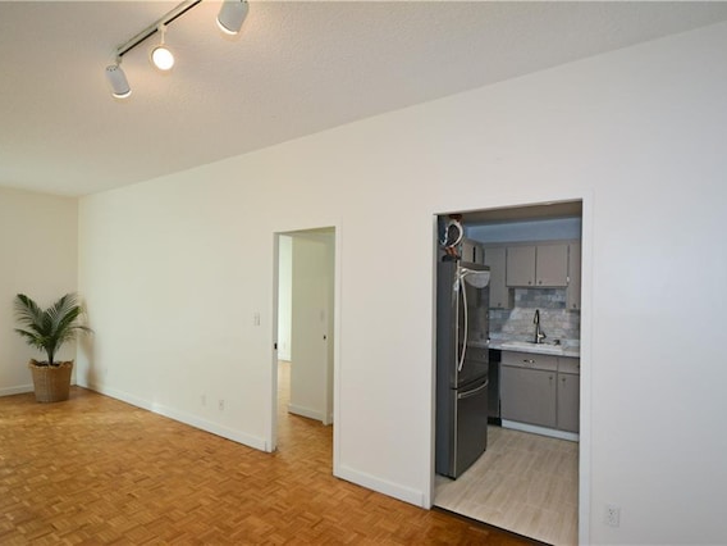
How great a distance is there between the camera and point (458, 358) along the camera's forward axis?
10.4 feet

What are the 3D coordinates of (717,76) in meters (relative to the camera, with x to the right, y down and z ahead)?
(1.73, -0.96, 1.96)

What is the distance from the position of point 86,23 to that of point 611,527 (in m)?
3.76

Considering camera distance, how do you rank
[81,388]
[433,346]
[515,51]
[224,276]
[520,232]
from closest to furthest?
[515,51], [433,346], [224,276], [520,232], [81,388]

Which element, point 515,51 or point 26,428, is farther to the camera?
point 26,428

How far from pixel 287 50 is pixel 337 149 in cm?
114

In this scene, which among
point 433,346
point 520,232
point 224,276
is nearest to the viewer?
point 433,346

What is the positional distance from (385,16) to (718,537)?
296cm

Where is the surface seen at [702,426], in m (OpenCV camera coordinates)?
(1.66, 0.75, 1.96)

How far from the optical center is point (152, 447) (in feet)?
12.5

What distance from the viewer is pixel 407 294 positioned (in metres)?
2.91

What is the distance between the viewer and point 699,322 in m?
1.97

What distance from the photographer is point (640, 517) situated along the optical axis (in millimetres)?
2091

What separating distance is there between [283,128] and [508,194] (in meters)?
1.92

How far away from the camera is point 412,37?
2090 millimetres

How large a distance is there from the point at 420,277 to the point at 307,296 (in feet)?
7.17

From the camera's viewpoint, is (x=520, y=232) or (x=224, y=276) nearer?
(x=224, y=276)

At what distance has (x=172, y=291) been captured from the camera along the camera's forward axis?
4696 mm

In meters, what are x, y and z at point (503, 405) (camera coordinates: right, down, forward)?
(1.59, 1.50, 4.53)

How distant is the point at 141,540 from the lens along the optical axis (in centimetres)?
241

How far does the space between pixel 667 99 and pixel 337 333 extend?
8.41 feet

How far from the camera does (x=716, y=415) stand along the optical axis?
193 centimetres

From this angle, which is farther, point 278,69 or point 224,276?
point 224,276
